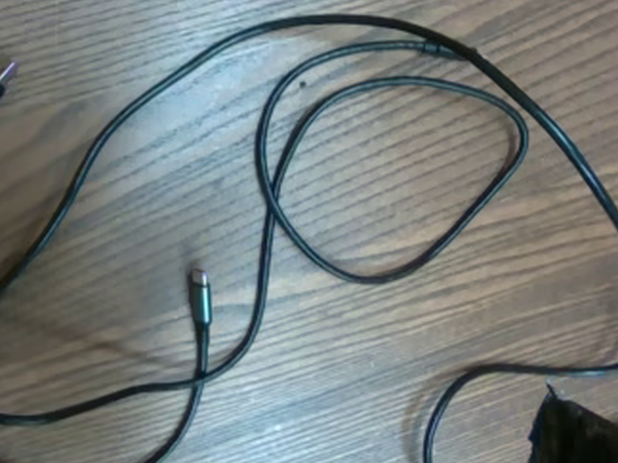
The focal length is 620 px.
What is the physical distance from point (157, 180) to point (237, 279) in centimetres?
6.9

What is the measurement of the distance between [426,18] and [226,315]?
19.7 centimetres

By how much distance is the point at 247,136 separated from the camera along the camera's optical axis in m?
0.328

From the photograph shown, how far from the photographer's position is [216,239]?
13.04 inches

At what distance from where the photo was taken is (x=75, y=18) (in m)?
0.296

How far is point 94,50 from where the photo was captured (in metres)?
0.300

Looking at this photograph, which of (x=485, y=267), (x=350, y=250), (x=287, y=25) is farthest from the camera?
(x=485, y=267)

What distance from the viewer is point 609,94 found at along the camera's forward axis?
38.2 centimetres

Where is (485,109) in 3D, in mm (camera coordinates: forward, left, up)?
(362, -99, 70)

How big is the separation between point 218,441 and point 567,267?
0.755 feet

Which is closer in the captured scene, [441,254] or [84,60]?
[84,60]

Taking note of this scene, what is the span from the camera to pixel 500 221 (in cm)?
37.5

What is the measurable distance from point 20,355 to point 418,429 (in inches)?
9.09

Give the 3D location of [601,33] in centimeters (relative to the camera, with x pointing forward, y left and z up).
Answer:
(37.5, -16.9, 11.6)

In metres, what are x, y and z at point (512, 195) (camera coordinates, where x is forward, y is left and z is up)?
(0.374, -0.116, 0.022)

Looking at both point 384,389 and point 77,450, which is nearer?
point 77,450

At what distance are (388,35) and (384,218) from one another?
101 mm

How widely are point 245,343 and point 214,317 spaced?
23 mm

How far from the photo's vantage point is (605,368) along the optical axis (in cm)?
40.7

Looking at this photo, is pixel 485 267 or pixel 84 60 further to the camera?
pixel 485 267

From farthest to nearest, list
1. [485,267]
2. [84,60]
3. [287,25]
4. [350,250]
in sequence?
[485,267] → [350,250] → [287,25] → [84,60]

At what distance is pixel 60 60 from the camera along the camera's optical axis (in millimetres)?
297

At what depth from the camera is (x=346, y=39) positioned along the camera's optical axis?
1.097ft
